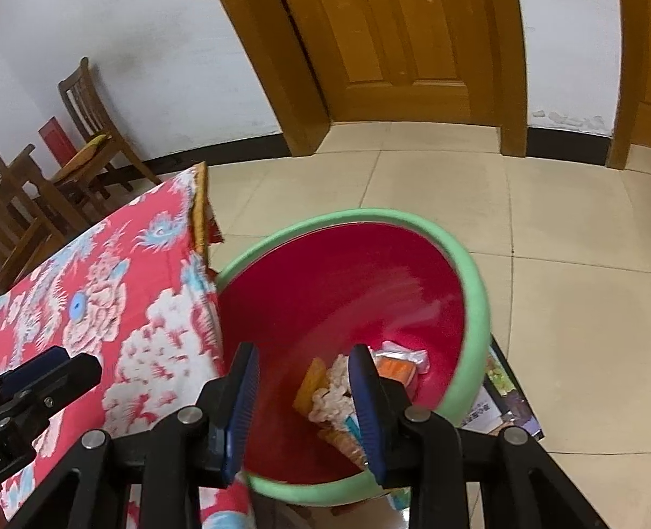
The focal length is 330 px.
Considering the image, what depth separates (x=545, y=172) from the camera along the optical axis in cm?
94.0

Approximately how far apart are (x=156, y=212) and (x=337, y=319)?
26.5cm

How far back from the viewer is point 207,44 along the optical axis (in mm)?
1070

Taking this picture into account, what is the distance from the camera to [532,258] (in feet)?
2.56

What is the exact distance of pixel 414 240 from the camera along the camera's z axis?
26.5 cm

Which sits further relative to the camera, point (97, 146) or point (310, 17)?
point (97, 146)

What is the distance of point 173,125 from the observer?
4.935ft

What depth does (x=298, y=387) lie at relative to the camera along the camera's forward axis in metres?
0.40

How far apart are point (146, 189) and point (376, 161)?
55.72 inches

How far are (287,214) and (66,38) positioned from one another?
1.71m

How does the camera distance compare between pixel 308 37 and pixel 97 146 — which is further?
pixel 97 146

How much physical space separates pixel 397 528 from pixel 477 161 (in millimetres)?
1138

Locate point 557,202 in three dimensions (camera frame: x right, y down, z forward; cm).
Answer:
(74.5, -19.9, 85.4)

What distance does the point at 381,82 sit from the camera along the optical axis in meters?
1.25

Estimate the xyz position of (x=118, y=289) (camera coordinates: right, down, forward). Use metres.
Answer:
(-0.219, 0.027, 0.302)

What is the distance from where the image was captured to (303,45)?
48.08 inches

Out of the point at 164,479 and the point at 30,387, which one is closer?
the point at 164,479

